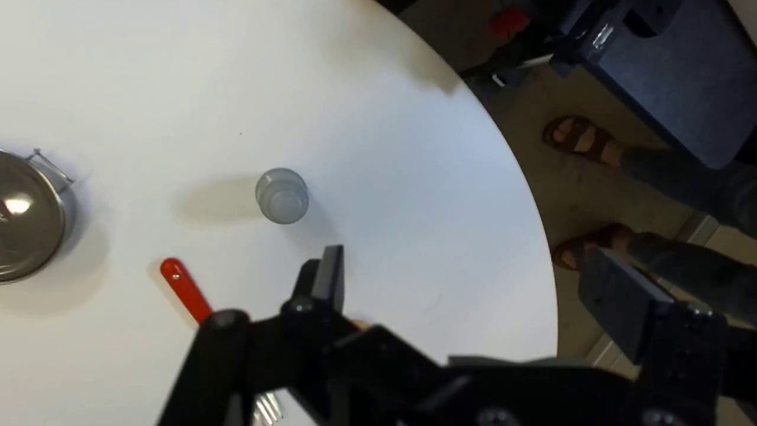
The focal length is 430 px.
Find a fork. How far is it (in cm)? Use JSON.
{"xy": [186, 290], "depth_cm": 38.8}
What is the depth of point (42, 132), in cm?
34.5
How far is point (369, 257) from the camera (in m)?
0.43
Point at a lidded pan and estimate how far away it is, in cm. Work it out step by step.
Pixel: (27, 219)
Edge pixels: (37, 149), (37, 271)
Span in the image = 271 - 149 = 122 px
Real span ≈ 9.6 cm
Depth = focal length * real span / span in the image = 430 * 9.6 / 122 = 33.8 cm
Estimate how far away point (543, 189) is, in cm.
131.2
